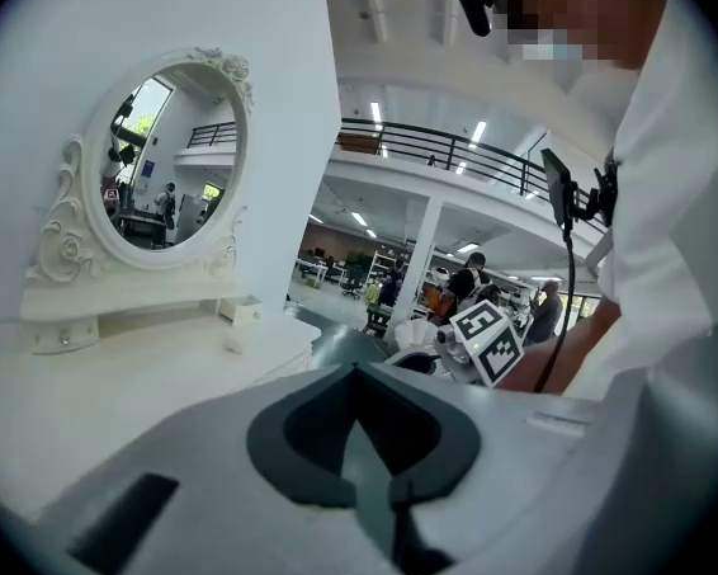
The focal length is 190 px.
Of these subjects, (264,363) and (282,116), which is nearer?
(264,363)

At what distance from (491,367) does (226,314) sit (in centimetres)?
73.9

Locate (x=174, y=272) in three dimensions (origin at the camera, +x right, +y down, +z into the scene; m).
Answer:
(-0.597, -0.040, 0.465)

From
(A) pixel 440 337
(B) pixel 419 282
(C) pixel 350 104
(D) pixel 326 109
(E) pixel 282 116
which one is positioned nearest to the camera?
(A) pixel 440 337

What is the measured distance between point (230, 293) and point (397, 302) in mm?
2679

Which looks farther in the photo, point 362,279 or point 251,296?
point 362,279

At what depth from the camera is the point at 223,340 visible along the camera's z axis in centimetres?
49.3

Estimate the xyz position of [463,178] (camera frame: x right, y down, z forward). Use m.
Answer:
(1.712, -1.727, 2.614)

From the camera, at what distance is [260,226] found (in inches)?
32.25

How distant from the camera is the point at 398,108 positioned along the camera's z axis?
352.2 centimetres

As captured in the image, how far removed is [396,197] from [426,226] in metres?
0.951

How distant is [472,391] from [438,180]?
3386 mm

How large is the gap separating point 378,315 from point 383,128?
3561 mm

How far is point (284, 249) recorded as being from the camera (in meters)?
1.122

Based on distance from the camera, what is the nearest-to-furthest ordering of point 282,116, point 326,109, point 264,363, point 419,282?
point 264,363, point 282,116, point 326,109, point 419,282

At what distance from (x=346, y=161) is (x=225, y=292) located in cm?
323.9

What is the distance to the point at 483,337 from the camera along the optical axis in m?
0.199

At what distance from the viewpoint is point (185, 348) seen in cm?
38.3

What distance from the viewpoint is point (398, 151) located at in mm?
3078

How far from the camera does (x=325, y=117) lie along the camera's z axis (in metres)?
0.933

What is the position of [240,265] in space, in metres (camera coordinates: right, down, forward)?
(-0.540, -0.094, 0.777)

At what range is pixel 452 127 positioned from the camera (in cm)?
358.9

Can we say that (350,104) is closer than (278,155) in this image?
No
